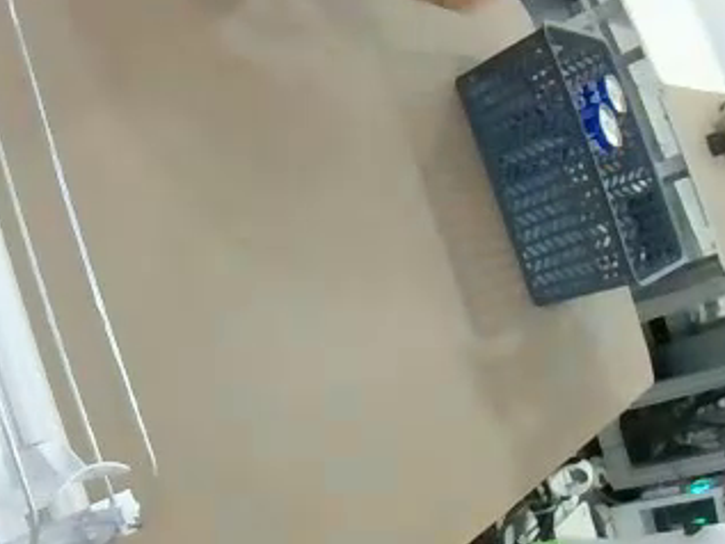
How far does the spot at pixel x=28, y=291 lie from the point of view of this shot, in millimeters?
The depth of the spot at pixel x=28, y=291 is 450 millimeters.

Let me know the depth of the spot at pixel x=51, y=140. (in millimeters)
The distance from the camera to the spot at pixel x=51, y=140 is 493 millimeters.

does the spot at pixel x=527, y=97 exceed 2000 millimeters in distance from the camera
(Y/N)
N

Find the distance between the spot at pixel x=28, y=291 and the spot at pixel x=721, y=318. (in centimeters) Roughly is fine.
In the real scene, the spot at pixel x=28, y=291 and the spot at pixel x=721, y=318 are separated by 256 centimeters, point to point.

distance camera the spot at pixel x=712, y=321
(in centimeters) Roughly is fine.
The range from the camera to the spot at pixel x=712, y=321 is 262 centimeters.

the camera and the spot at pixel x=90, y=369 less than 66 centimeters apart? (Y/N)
Y

